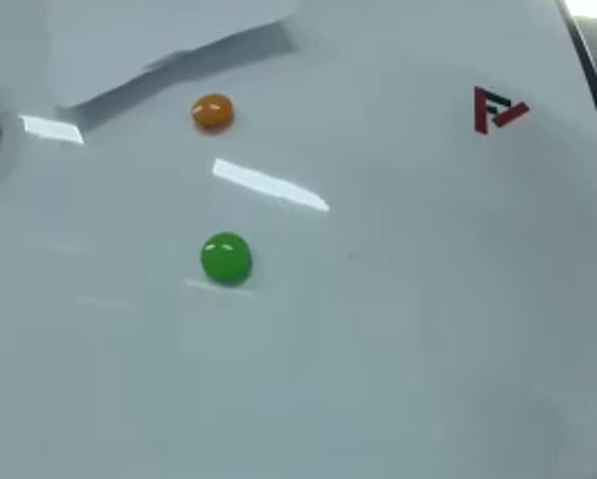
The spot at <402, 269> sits 22.3 cm from the camera.
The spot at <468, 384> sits 18.7 cm from the camera.
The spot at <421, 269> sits 22.2 cm from the camera.
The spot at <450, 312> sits 20.9 cm from the camera.
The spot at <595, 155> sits 27.5 cm from the camera.
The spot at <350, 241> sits 23.2 cm from the camera.
